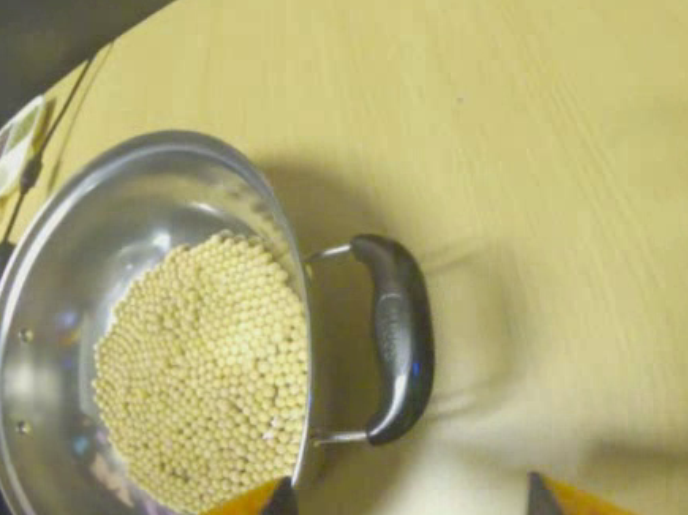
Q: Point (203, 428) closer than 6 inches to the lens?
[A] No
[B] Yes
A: [A]
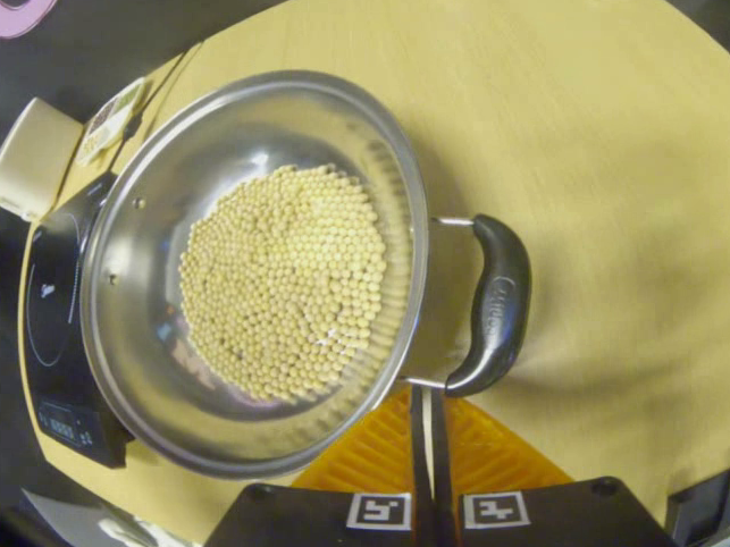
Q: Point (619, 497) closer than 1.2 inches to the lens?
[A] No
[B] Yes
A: [A]
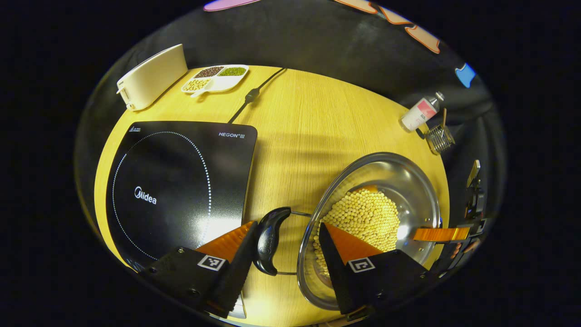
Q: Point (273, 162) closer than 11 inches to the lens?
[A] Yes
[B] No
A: [A]
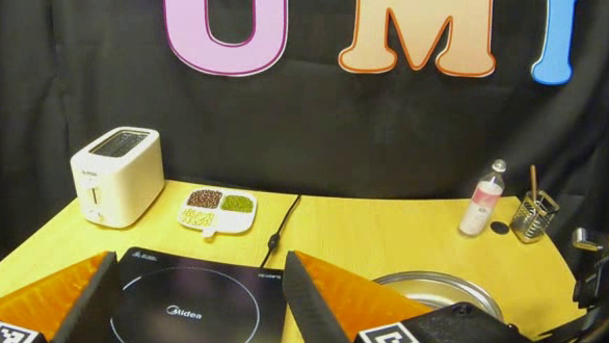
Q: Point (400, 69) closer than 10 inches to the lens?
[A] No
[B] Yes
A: [A]
